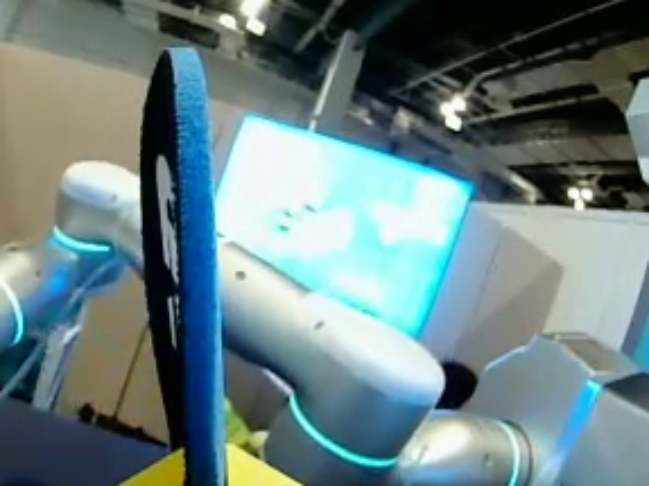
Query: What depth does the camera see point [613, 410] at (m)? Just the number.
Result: 0.34
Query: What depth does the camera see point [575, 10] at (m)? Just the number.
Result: 4.84
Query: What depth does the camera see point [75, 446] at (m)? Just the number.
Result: 0.89
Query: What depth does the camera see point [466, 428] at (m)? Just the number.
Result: 0.48
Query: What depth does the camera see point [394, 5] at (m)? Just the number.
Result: 5.93
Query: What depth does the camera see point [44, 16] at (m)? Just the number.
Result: 6.93
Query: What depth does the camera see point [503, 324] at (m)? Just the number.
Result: 2.65
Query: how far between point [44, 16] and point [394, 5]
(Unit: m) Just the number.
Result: 6.12
